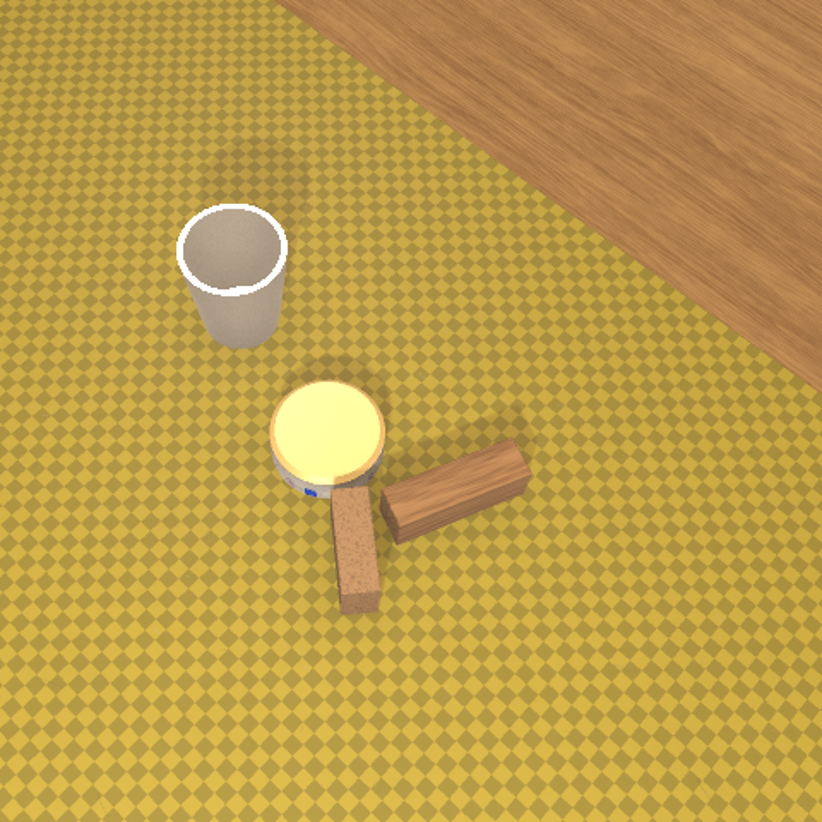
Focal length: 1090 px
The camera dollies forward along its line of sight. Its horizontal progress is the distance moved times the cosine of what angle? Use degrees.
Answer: 64
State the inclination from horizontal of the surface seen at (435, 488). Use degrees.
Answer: 0
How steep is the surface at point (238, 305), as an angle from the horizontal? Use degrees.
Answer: 85
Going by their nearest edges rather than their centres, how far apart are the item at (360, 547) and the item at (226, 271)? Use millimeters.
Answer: 148
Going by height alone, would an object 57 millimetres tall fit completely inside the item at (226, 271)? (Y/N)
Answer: Y.
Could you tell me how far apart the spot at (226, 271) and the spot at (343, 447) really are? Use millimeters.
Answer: 183
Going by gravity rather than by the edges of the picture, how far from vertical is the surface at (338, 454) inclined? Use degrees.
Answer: 90
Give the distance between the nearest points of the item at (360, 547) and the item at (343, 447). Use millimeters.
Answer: 12
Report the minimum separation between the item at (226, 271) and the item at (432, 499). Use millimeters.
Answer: 162
